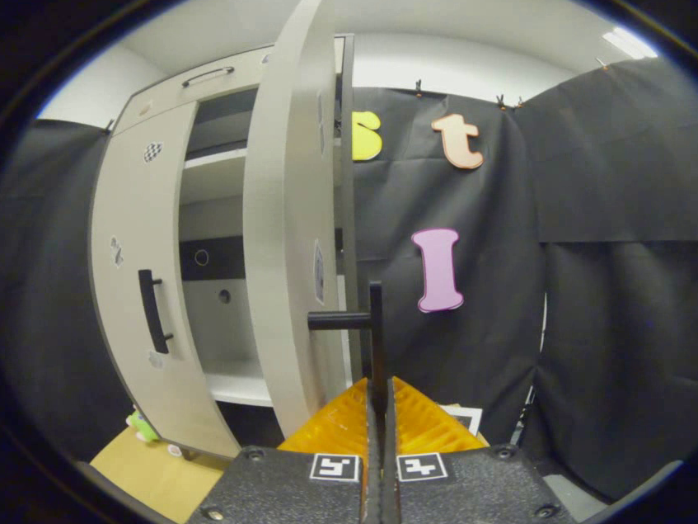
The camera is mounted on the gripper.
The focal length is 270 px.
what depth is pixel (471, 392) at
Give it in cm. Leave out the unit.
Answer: 88.8
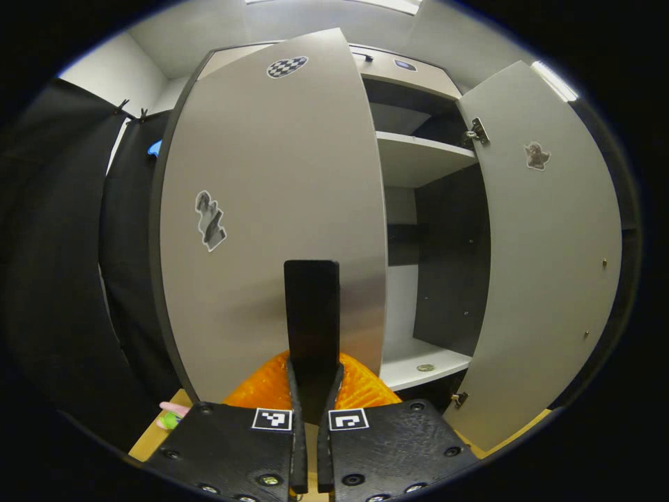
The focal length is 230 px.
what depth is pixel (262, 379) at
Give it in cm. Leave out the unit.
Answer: 9.5
